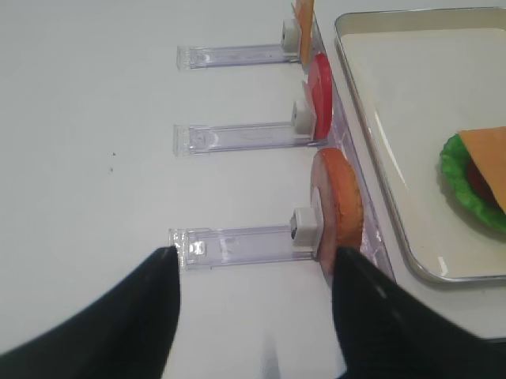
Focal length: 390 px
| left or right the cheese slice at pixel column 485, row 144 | right |
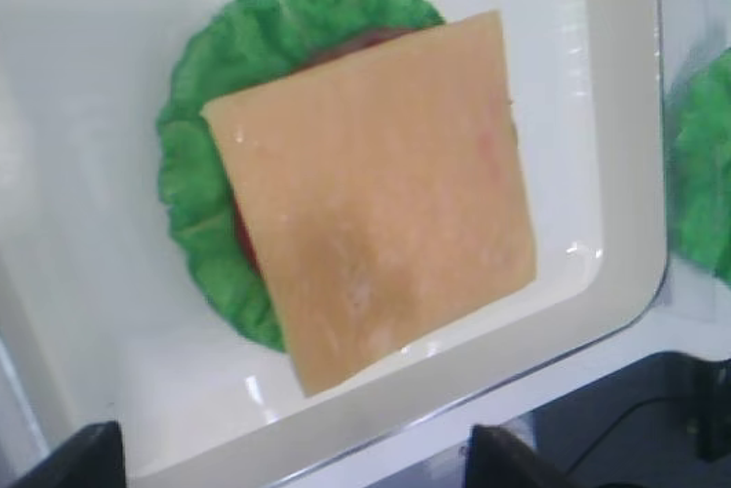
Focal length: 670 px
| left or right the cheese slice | right |
